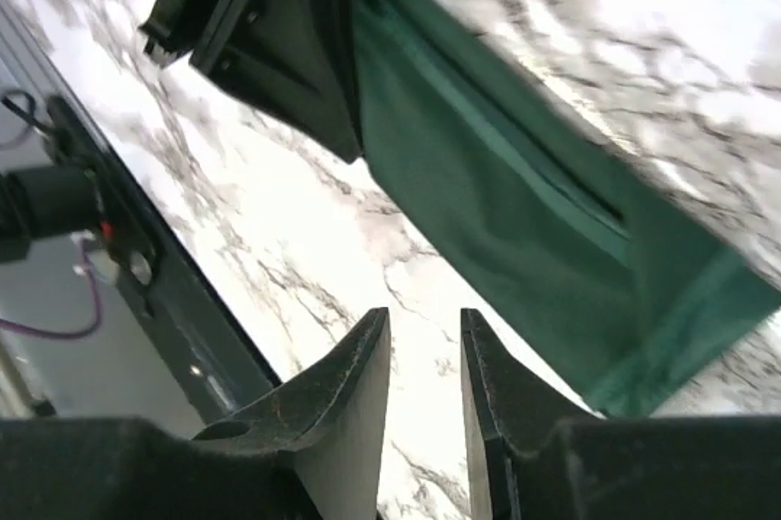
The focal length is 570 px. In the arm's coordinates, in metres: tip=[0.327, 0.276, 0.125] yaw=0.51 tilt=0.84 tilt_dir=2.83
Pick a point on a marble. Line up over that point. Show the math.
Marble: at (731, 58)
Spot straight below the gripper: (575, 242)
Offset right in the picture: about 0.044 m
Offset up in the picture: about 0.067 m
Picture right, in the arm's axes = (cos(yaw), sin(yaw)) = (cos(0.51), sin(0.51)) = (0.873, 0.488)
Picture up, in the arm's axes = (-sin(yaw), cos(yaw)) = (-0.488, 0.873)
Move = offset right * picture right + offset up * picture up = 0.044 * (0.873, 0.488) + 0.067 * (-0.488, 0.873) = (0.006, 0.080) m
New position = tip + move = (0.327, 0.276) + (0.006, 0.080) = (0.333, 0.356) m
Length of the move = sqrt(0.006^2 + 0.080^2) = 0.080 m
Lined up before moving (within 0.02 m)? 0.080 >= 0.02, so no
